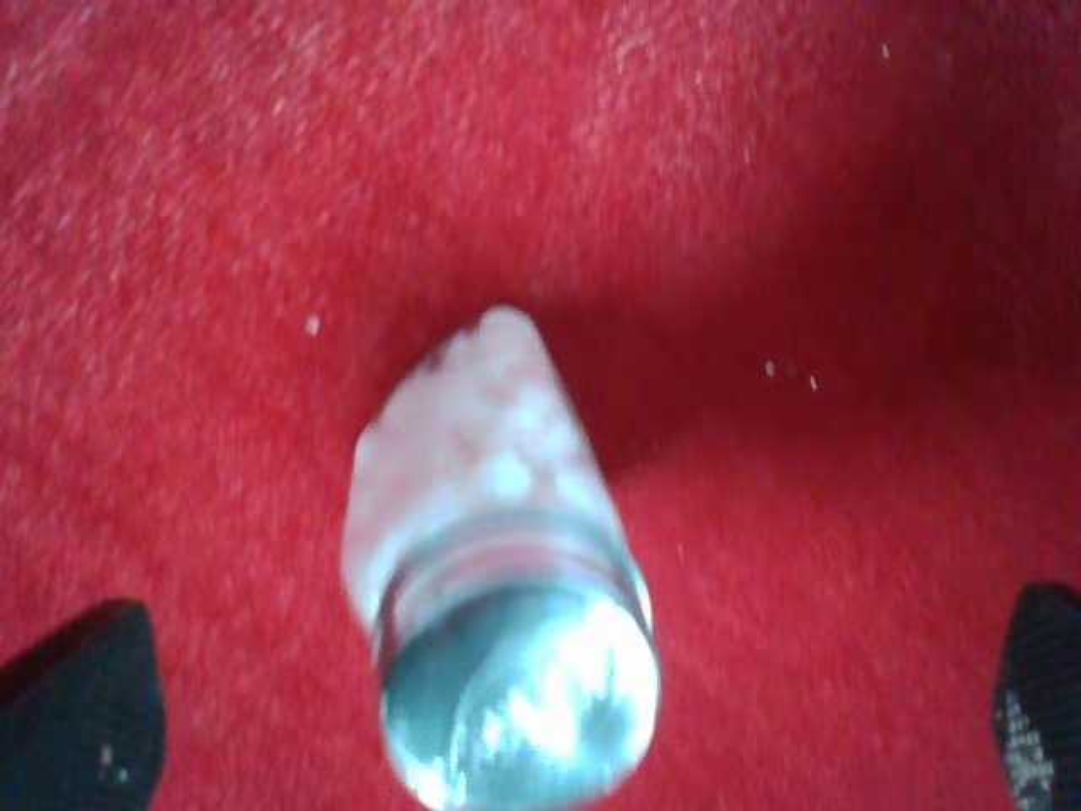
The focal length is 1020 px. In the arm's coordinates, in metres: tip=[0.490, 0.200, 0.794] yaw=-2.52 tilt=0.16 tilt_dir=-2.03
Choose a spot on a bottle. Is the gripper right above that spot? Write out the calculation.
Bottle: pixel (499, 558)
Going straight down, the gripper lands at: (578, 661)
Error right in the picture ≈ -0.010 m
Error up in the picture ≈ 0.014 m
Picture right, in the arm's axes = (cos(yaw), sin(yaw)) = (cos(-2.52), sin(-2.52)) = (-0.813, -0.582)
Picture up, in the arm's axes = (-sin(yaw), cos(yaw)) = (0.582, -0.813)
Move = error right × picture right + error up × picture up = -0.010 × (-0.813, -0.582) + 0.014 × (0.582, -0.813) = (0.016, -0.006) m
Goal = tip + move = (0.490, 0.200) + (0.016, -0.006) = (0.506, 0.194) m
Distance to move = √(0.016² + (-0.006)²) = 0.017 m
Lined up (within 0.02 m)? 0.017 < 0.02, so yes
